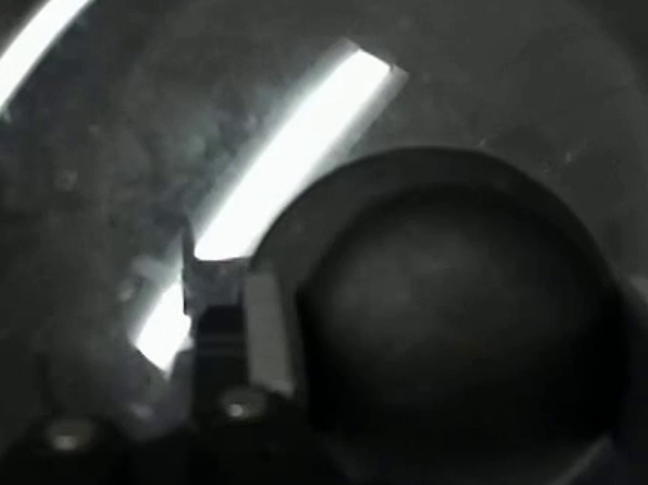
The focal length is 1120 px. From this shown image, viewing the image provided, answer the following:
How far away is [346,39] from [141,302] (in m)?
0.063

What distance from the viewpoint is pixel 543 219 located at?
6.54 inches

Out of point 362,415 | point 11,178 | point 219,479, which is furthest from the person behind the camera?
point 11,178

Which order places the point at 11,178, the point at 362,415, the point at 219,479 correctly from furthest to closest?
the point at 11,178 → the point at 362,415 → the point at 219,479

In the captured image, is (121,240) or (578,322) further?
(121,240)

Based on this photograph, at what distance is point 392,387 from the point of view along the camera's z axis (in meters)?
0.159

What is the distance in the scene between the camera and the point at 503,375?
160mm

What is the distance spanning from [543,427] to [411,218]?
3.5cm

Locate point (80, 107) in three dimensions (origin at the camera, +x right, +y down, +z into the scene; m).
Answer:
(-0.046, -0.026, 0.209)

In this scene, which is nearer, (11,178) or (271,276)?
(271,276)

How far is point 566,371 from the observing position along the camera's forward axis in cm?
16.2

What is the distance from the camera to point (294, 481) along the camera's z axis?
0.109 m

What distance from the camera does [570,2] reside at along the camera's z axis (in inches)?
8.61

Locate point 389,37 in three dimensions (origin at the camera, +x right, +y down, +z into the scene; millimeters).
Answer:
(12, -39, 214)

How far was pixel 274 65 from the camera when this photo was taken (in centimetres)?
21.2

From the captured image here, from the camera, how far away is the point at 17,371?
21.1 cm

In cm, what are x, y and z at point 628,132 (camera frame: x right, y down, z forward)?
(5.9, -2.1, 22.2)

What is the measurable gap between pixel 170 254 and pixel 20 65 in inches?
1.80

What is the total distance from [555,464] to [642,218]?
0.077m

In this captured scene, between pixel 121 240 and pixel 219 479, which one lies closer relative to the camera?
pixel 219 479

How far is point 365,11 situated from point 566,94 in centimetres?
4.2

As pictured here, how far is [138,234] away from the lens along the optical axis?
211mm
